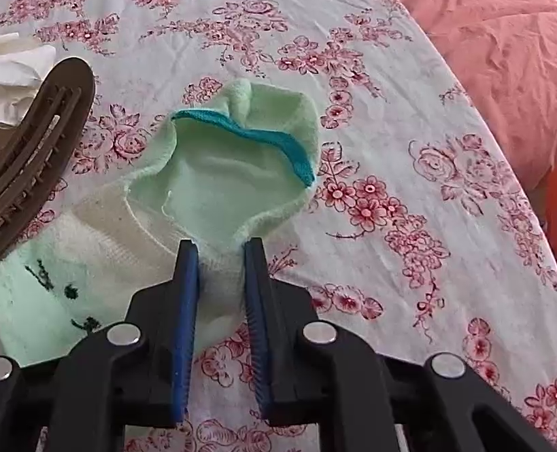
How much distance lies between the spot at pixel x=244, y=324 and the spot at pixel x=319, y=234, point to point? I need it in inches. about 1.5 in
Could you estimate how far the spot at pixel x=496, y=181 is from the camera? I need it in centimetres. about 14.5 cm
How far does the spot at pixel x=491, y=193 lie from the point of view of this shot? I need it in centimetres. about 14.3 cm
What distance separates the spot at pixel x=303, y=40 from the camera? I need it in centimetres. about 18.5 cm
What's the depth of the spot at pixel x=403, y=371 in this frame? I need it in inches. about 3.1 in
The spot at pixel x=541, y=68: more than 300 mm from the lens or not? yes
